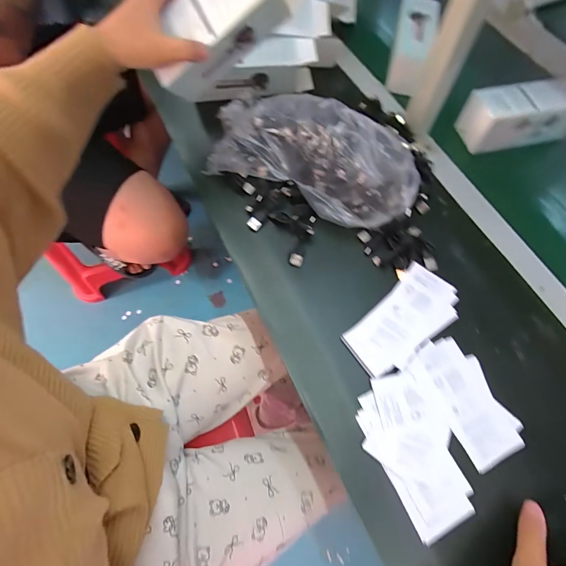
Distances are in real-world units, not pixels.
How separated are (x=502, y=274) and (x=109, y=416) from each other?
51.0cm

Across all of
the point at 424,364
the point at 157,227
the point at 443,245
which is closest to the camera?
the point at 424,364

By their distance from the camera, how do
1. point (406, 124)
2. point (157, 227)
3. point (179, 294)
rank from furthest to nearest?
point (179, 294)
point (157, 227)
point (406, 124)

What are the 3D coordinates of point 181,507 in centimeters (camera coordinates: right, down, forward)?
(-12.9, 29.0, 42.0)

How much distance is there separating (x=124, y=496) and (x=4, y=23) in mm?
704

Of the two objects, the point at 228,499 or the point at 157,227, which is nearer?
the point at 228,499

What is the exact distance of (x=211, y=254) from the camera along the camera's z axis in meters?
1.278

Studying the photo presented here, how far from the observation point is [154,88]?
0.500 m

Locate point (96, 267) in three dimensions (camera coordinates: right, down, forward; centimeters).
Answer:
(-57.8, -4.8, 105.7)

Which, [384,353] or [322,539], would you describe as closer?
[384,353]

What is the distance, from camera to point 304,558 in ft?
2.873

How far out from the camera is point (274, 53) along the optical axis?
20.80 inches

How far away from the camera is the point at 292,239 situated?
1.371ft

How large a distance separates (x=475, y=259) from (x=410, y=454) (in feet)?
0.811

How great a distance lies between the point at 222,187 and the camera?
1.498 feet

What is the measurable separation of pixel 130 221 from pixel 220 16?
1.260ft

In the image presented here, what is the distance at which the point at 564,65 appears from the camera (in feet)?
1.979

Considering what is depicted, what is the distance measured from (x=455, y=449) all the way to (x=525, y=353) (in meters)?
0.137

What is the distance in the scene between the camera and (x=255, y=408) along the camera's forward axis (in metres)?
0.802

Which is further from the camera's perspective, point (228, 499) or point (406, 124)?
point (406, 124)

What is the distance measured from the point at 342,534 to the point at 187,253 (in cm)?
105.6

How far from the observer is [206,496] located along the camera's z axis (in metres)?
0.433

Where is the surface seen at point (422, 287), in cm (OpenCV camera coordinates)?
(16.3, 0.6, 37.4)
